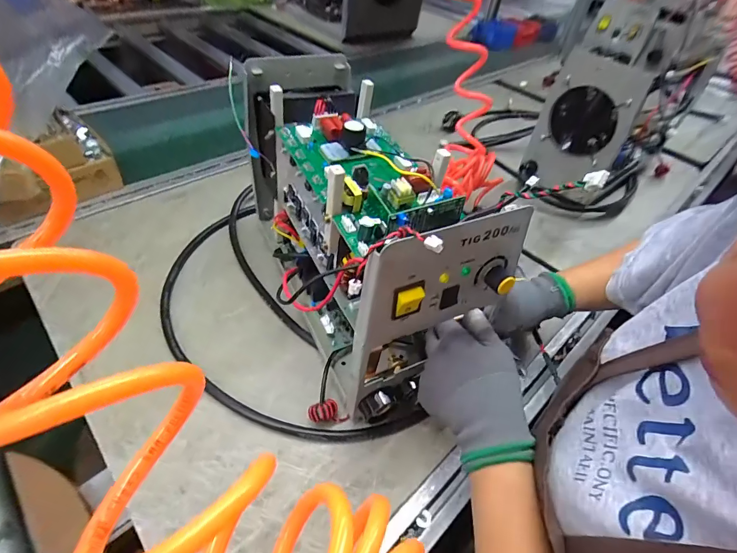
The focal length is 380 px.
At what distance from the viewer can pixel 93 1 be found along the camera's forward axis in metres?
1.224

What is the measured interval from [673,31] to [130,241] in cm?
109.8

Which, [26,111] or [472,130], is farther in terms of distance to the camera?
[472,130]

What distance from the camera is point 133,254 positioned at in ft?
1.797

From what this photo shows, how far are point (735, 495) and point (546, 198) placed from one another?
1.940 feet

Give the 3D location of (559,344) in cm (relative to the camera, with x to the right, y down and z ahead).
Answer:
(25.9, 9.3, 51.7)

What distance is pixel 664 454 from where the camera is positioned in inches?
8.69

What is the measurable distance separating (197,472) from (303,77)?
46.4cm

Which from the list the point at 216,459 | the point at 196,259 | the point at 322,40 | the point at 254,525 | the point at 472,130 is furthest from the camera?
the point at 322,40

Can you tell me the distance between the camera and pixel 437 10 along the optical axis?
1648 mm

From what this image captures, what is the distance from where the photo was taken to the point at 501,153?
87.3cm

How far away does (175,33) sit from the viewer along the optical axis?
48.64 inches

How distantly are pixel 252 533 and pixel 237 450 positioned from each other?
0.075 metres

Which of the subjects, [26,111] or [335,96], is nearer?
[335,96]

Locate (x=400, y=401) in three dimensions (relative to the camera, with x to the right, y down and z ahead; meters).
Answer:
(0.033, 0.127, 0.389)

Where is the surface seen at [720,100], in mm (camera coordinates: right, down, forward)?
(1271, -636, 1373)

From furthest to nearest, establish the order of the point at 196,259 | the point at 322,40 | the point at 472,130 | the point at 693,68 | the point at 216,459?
the point at 322,40, the point at 472,130, the point at 693,68, the point at 196,259, the point at 216,459

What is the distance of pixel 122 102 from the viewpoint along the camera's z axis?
2.733 feet

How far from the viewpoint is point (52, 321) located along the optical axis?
1.522 ft

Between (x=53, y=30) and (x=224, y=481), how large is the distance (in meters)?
0.643

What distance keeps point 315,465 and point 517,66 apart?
1329mm

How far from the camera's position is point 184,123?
0.820 meters

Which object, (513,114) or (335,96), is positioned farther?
(513,114)
